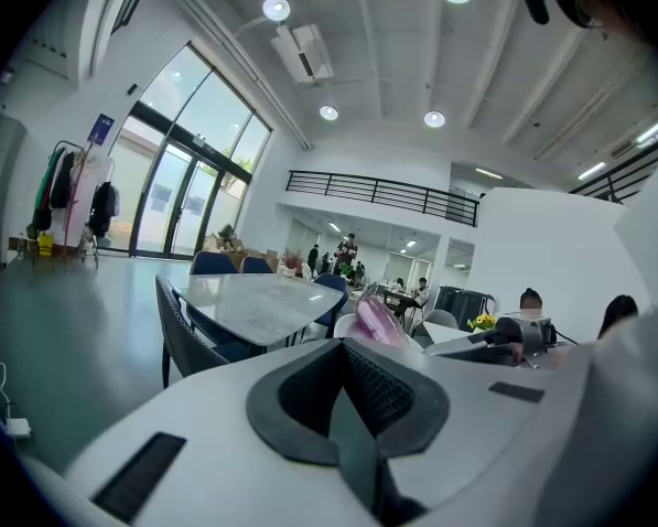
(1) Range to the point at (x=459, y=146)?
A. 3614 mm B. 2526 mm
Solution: A
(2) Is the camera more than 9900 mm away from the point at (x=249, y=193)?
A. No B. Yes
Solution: A
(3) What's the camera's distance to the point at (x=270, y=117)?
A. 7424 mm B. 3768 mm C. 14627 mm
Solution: B
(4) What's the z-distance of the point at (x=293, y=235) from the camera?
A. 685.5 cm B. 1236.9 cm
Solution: A
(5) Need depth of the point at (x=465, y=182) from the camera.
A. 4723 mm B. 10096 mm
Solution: A
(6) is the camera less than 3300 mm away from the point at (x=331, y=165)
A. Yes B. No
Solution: B
